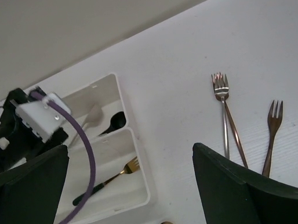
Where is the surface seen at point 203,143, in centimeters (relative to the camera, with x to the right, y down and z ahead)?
(10.8, 6.3, 46.4)

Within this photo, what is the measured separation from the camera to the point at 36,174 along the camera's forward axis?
0.10 m

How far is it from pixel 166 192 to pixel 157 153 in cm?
8.3

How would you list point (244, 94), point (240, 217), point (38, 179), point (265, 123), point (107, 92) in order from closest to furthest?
point (240, 217) < point (38, 179) < point (265, 123) < point (244, 94) < point (107, 92)

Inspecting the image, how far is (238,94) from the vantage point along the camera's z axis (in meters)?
0.48

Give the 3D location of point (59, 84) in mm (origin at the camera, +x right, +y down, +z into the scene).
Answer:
(-269, -82, 675)

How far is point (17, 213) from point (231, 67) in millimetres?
505

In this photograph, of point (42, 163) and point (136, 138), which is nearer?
point (42, 163)

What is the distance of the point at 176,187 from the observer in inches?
17.52

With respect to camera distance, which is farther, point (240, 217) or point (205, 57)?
point (205, 57)

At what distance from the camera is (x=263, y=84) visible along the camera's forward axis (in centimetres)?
47.3

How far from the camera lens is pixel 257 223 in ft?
0.23

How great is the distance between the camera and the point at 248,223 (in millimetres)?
74

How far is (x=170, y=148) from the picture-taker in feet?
1.58

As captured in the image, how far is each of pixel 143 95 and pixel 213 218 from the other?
460mm

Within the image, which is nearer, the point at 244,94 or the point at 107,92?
the point at 244,94

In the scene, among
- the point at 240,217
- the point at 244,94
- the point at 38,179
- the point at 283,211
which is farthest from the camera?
the point at 244,94

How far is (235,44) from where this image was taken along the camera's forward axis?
0.53 m

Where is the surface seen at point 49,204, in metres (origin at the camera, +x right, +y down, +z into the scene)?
(-0.051, 0.048, 0.113)

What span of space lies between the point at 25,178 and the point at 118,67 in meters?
0.55

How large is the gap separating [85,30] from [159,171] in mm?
412

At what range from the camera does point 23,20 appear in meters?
0.53

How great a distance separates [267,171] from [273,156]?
3.0 centimetres
